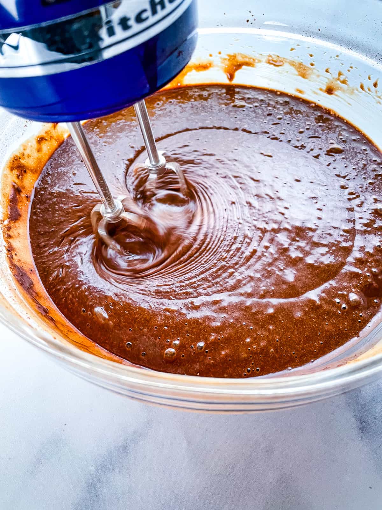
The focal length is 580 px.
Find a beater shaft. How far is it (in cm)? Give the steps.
Location: (95, 173)
Edge pixels: (72, 122), (117, 220)
Size in pixels = sqrt((117 - 72)^2 + (220 - 122)^2) = 108 px
True size: about 6.5 cm
Depth = focal length * true size / size in pixels = 580 * 6.5 / 108 = 34.9 cm
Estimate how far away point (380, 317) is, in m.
0.39
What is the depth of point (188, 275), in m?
0.40
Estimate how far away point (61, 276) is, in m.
0.41
